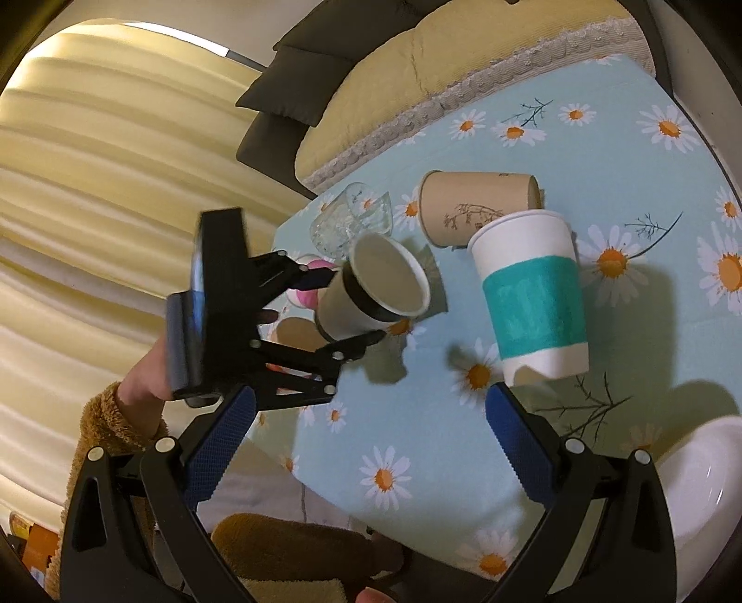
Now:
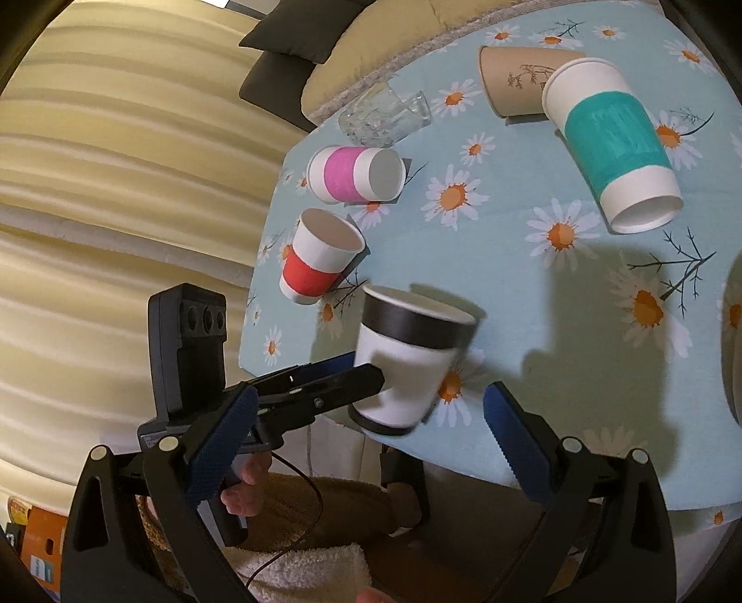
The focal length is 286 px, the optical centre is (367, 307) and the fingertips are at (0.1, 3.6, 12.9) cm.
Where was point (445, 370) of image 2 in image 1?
[379, 468]
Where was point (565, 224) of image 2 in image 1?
[483, 365]
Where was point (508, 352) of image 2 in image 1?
[427, 464]
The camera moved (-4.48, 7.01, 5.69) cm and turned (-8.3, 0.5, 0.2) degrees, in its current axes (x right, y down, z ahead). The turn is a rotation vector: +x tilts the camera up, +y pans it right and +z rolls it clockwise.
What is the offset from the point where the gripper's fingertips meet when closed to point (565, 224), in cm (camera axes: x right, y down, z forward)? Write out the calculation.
Same point in image 1: (483, 365)
Lens distortion: too large to triangulate
Depth by eye ≈ 15.1 cm
Right of the camera ≈ 13.2 cm
Down from the camera ≈ -5.6 cm
From the fingertips = (right, down, depth) - fingertips = (13.2, -5.6, 15.1) - (0.1, 3.6, 12.9) = (13.1, -9.2, 2.2) cm
Is that point where the fingertips would close? no
